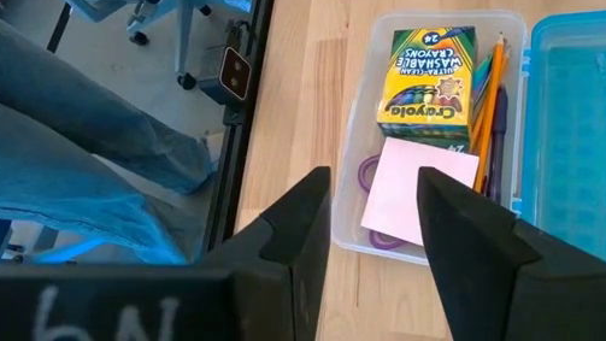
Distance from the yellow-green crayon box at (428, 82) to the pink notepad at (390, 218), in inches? 4.5
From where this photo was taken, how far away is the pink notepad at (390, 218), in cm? 30.4
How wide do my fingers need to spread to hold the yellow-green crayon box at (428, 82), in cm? 6.9
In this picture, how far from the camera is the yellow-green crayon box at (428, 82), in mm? 318
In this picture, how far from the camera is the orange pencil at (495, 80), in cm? 32.4
